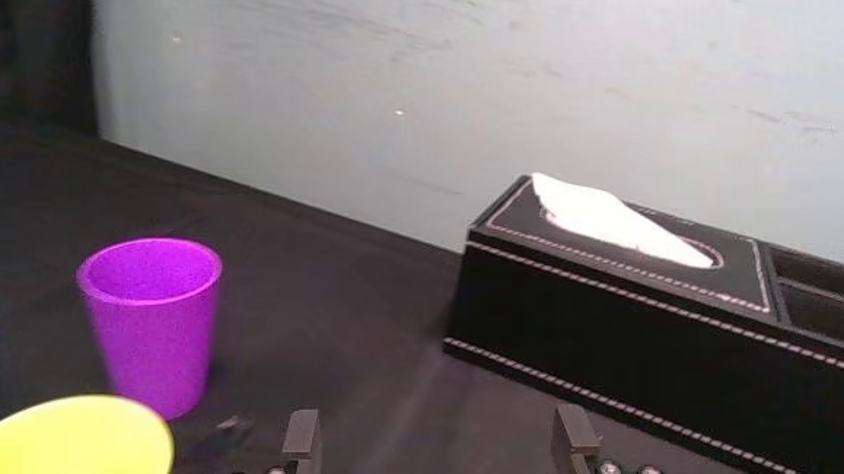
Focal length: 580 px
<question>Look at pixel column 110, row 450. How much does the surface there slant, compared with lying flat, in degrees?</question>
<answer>~80°</answer>
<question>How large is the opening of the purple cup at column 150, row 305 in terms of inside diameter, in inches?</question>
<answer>~2.5 inches</answer>
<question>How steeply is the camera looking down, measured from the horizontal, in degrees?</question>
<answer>~26°</answer>
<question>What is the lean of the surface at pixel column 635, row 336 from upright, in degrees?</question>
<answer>~1°</answer>
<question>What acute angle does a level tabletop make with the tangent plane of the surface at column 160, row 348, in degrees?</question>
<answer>~83°</answer>
